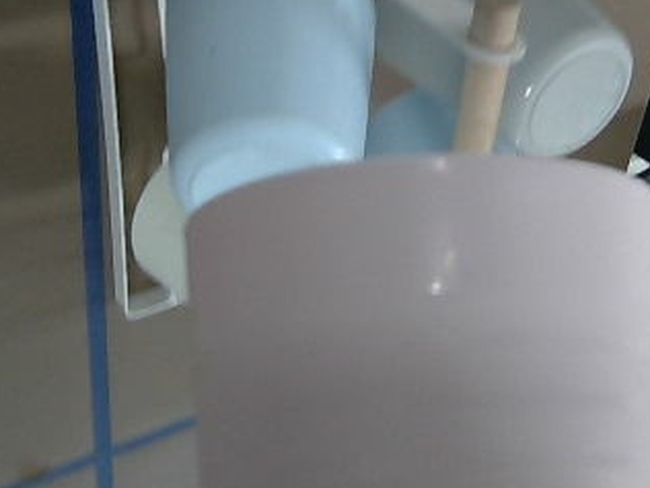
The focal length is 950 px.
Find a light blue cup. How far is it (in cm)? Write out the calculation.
Pixel: (270, 15)
Edge pixels: (167, 74), (369, 74)
Span in the image = 369 - 167 = 202 px
Actual span ≈ 6.6 cm
Depth = focal length × actual span / span in the image = 950 × 6.6 / 202 = 31.0 cm
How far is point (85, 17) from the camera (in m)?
0.400
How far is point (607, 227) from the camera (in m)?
0.116
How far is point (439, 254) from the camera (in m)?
0.105
